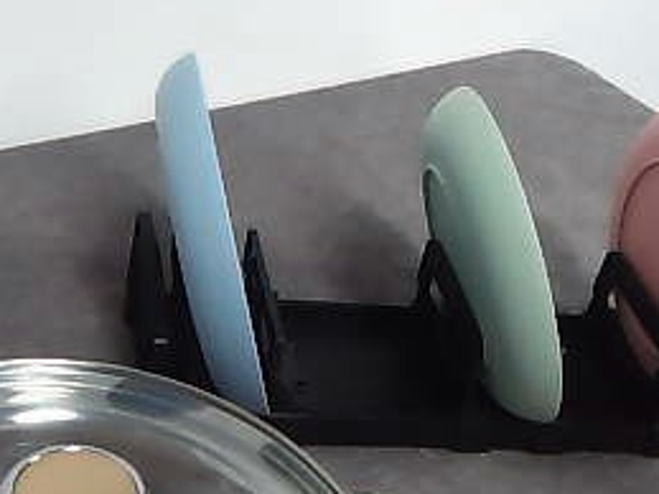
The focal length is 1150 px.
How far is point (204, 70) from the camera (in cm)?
94.1
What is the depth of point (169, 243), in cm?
77.4
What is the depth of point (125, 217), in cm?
81.8
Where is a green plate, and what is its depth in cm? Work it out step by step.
Pixel: (477, 204)
Opposite edges: (440, 102), (547, 421)
Size in the image = √((547 - 440)² + (421 - 102)²) = 336 px
True size ≈ 18.9 cm
Distance = focal length × true size / size in the image = 1150 × 18.9 / 336 = 64.7 cm
